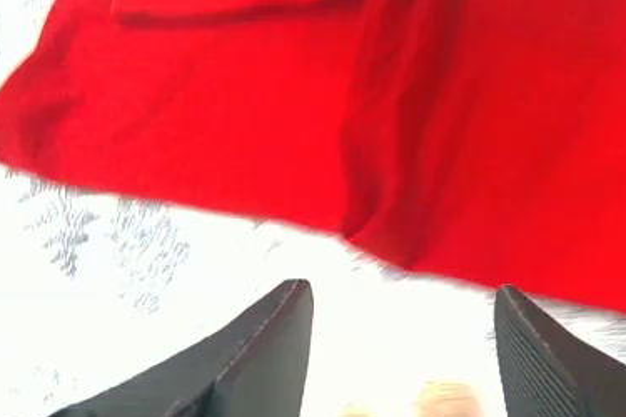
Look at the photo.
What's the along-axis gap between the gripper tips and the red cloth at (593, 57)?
Approximately 12.9 centimeters.
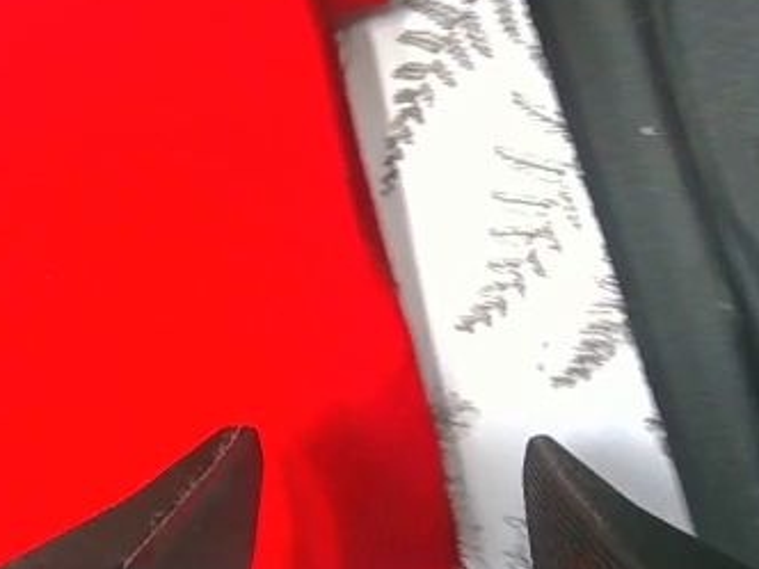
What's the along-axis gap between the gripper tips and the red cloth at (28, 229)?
Approximately 4.8 centimeters.
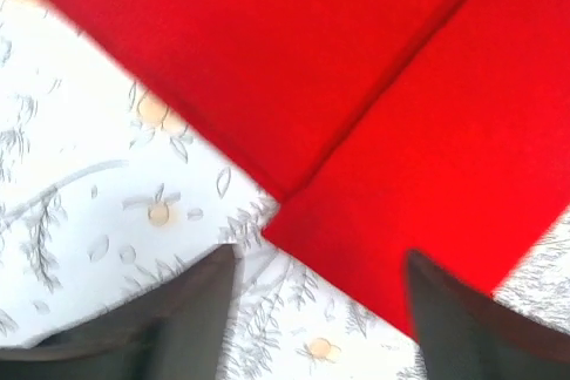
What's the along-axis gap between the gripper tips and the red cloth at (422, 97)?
Approximately 7.0 centimeters.
